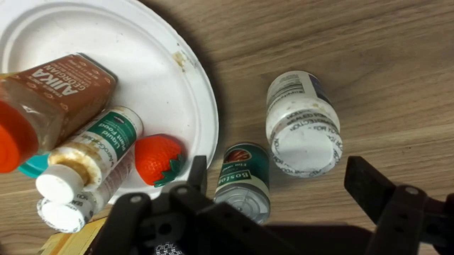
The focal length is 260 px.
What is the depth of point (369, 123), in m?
0.224
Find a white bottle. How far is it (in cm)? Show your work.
Pixel: (303, 126)
Edge pixels: (266, 129), (338, 119)
Apparent size = sqrt((338 - 266)**2 + (129 - 119)**2) = 73 px
Real size ~ 4.3 cm
Distance from the camera = focal length * real size / apparent size = 260 * 4.3 / 73 = 15.3 cm
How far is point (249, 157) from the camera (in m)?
0.230
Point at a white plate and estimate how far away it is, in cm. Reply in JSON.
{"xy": [112, 29], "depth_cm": 21.1}
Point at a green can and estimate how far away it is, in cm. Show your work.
Pixel: (243, 182)
Edge pixels: (219, 175), (268, 186)
Apparent size = sqrt((268 - 219)**2 + (186 - 175)**2) = 50 px
Real size ~ 4.2 cm
Distance from the camera = focal length * real size / apparent size = 260 * 4.2 / 50 = 21.8 cm
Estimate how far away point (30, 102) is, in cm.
16.0
